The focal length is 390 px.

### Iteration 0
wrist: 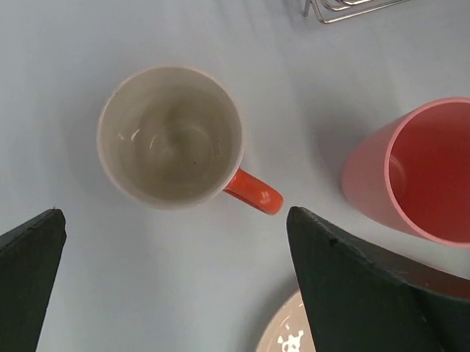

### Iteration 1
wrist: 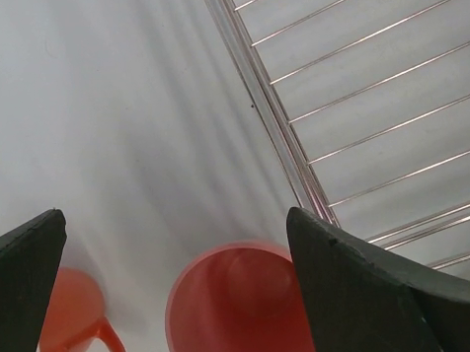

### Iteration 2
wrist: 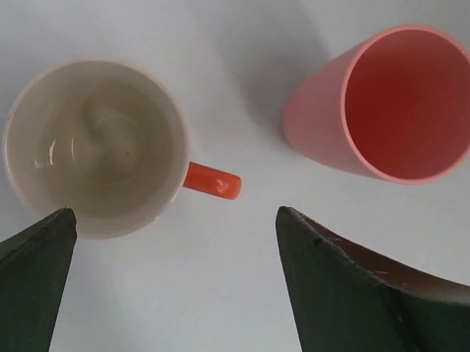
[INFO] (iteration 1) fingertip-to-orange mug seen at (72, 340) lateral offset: Left: 64 millimetres.
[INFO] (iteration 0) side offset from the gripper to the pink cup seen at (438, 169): Right: 179 millimetres.
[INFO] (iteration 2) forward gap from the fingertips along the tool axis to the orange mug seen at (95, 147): 101 millimetres.
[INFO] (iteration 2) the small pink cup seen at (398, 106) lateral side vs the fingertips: Right.
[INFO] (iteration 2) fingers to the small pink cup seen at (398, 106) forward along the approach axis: 104 millimetres.
